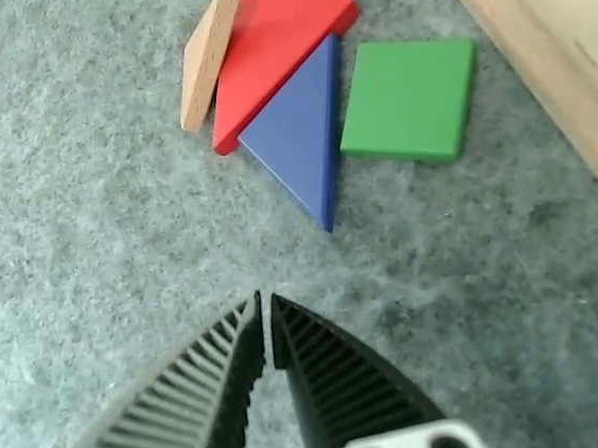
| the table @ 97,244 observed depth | 18.7 centimeters |
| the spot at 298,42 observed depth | 16.1 centimeters |
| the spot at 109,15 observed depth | 21.0 centimeters |
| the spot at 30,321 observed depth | 19.3 centimeters |
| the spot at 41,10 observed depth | 22.9 centimeters |
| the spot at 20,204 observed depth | 20.8 centimeters |
